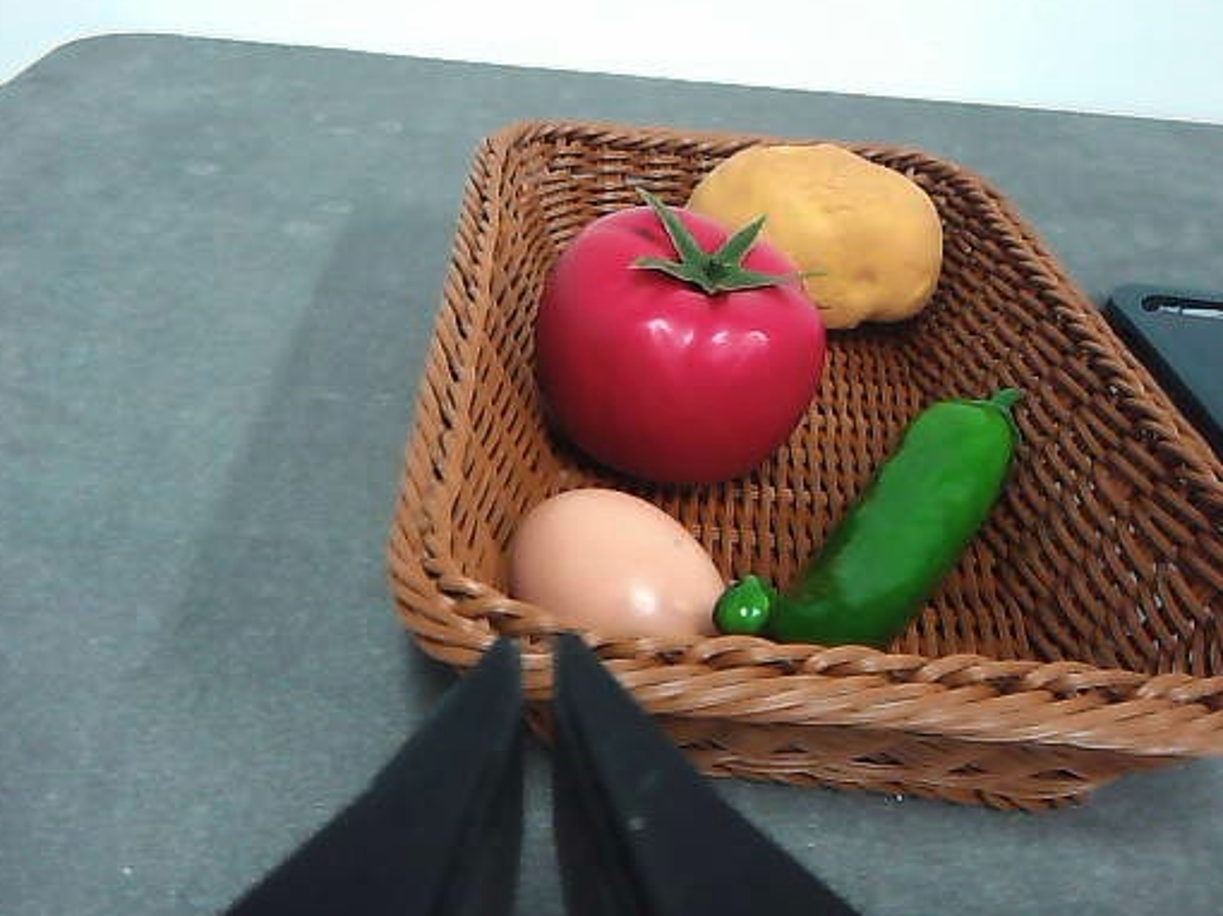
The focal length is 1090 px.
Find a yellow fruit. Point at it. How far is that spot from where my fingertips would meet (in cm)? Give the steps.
Where the fingertips would meet: at (546, 668), depth ≈ 12.3 cm
Yellow fruit: at (859, 226), depth ≈ 37.7 cm
Forward = object depth - fingertip depth = 37.7 - 12.3 = 25.4 cm
Right of the fingertips ≈ 11.0 cm
Down from the fingertips ≈ -9.2 cm
Distance = √(forward² + right² + down²) = √(25.4² + 11.0² + (-9.2)²) = 29.2 cm
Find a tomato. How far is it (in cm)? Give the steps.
Location: (677, 327)
Edge pixels: (540, 309), (816, 381)
Apparent size = √((816 - 540)² + (381 - 309)²) = 285 px
True size ≈ 8.0 cm
Depth = focal length × true size / apparent size = 1090 × 8.0 / 285 = 30.6 cm
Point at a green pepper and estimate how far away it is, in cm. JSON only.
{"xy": [900, 538], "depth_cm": 27.1}
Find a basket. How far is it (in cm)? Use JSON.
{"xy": [1104, 639], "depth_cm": 26.7}
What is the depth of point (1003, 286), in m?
0.37
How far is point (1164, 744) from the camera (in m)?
0.20
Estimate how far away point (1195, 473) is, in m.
0.26
